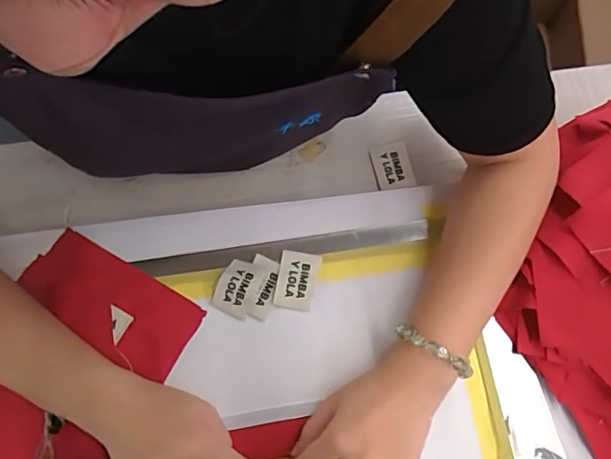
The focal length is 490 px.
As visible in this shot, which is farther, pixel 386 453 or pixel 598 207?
pixel 598 207

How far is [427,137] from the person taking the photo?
49.5cm

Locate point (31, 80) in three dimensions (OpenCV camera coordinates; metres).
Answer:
(-0.156, -0.085, 0.278)

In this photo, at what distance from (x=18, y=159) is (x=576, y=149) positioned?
0.516 meters

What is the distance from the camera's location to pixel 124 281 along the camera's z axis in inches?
16.68

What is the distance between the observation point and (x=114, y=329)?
0.412 metres

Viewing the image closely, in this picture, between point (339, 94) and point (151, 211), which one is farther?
point (151, 211)

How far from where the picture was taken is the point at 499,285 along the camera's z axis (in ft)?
1.259

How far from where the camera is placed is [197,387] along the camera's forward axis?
408 mm

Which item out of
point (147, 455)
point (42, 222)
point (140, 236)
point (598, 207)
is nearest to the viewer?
point (147, 455)

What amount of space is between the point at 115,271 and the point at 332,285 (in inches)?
7.43

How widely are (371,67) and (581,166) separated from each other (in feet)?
0.692

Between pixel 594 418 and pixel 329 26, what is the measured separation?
14.36 inches

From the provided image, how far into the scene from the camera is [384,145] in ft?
1.597

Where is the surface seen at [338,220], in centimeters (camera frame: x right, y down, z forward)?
(3.3, -0.9, 49.7)

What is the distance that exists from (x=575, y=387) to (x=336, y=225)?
0.822ft

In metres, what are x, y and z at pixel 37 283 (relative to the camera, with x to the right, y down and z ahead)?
(-0.230, 0.046, 0.419)

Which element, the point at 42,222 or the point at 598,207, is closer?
the point at 598,207

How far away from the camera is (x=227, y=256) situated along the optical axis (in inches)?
17.19

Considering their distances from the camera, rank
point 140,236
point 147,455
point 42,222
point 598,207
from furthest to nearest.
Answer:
point 140,236, point 42,222, point 598,207, point 147,455

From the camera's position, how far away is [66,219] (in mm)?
471

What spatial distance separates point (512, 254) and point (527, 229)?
0.94 inches

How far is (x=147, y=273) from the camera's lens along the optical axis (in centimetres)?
42.8
